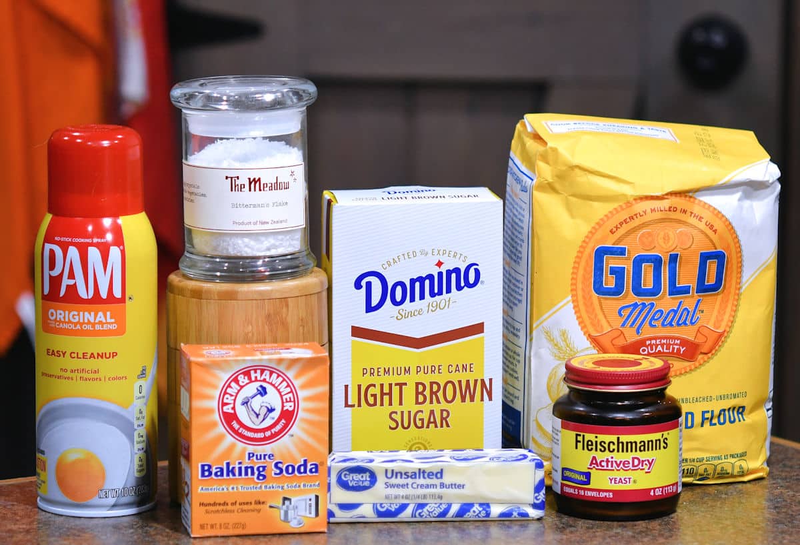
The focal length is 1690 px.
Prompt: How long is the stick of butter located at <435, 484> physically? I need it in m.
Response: 0.121 m

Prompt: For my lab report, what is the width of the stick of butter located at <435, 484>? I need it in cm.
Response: 3.8 cm

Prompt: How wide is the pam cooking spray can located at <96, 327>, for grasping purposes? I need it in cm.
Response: 6.6 cm

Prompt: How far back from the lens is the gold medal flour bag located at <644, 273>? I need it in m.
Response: 0.993 m

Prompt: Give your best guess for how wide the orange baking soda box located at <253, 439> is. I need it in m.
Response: 0.079 m

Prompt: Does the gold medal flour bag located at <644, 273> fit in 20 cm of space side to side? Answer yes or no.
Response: Yes

